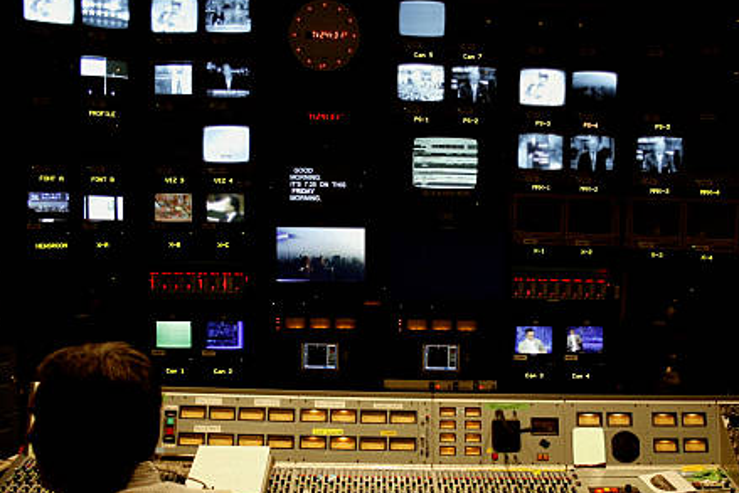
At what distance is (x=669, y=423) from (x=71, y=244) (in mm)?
3245

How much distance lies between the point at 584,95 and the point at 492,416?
258 centimetres

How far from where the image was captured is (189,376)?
3.75 meters

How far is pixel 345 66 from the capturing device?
386 cm

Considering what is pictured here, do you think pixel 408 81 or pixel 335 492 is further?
pixel 408 81

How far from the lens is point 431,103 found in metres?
3.76

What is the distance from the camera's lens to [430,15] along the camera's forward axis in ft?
12.5

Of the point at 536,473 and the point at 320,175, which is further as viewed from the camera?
the point at 320,175

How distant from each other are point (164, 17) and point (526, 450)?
3.21m

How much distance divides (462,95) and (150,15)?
1855mm

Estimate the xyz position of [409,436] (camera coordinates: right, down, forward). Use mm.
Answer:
(116, 542, 1803)

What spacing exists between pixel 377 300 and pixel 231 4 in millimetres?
1913

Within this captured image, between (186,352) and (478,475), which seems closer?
(478,475)

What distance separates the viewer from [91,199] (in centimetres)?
373

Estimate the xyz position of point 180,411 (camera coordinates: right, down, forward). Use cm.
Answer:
(-53, 47, 182)

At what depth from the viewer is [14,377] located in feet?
10.1

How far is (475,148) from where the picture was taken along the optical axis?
376cm

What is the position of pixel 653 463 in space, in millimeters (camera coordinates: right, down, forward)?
(819, 625, 1792)

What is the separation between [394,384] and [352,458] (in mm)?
1862

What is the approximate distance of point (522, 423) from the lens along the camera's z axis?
181 cm

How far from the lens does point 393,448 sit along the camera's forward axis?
1.80 metres
